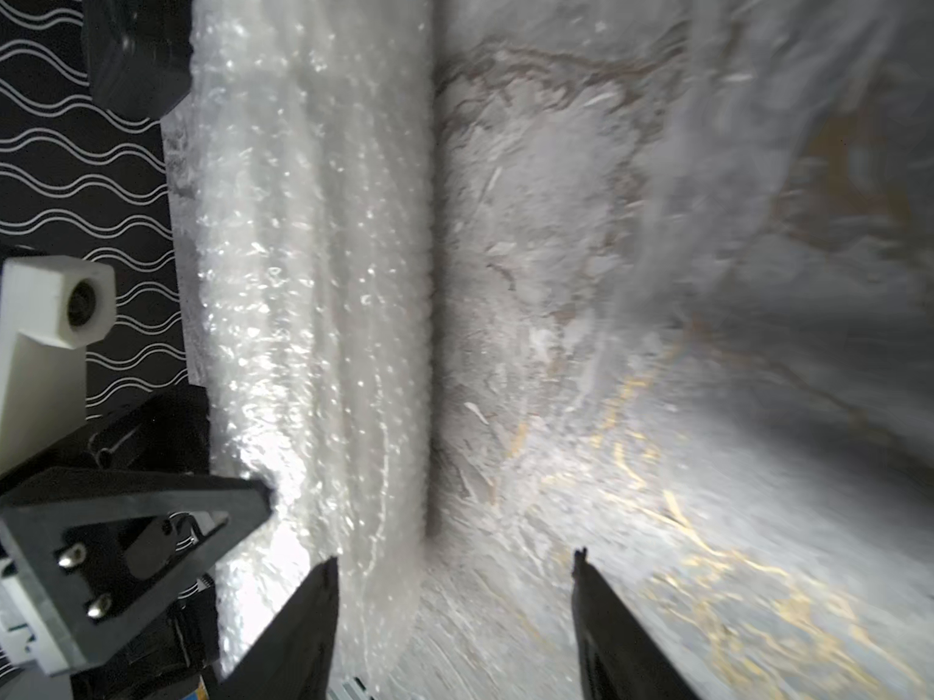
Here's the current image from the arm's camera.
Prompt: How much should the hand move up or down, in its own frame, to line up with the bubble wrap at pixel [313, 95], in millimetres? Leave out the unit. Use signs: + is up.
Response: 101

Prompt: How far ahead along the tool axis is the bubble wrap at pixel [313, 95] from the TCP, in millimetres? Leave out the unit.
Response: 99

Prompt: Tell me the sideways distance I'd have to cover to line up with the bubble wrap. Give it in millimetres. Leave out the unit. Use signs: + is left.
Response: 52

